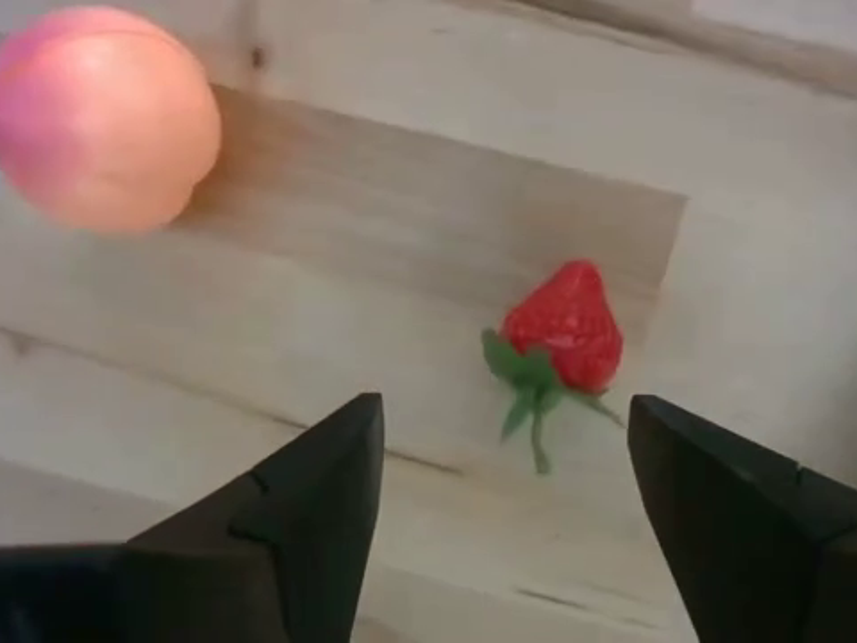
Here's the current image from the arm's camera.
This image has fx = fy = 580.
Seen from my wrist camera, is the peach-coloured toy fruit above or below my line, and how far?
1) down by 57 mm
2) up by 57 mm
2
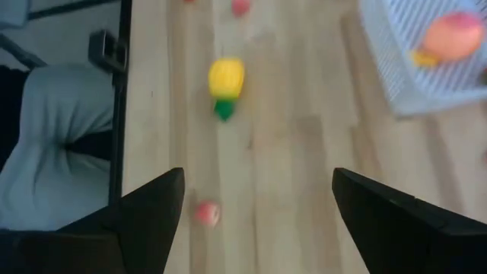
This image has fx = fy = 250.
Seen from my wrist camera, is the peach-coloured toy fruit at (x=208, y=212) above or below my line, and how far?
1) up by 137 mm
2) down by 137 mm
2
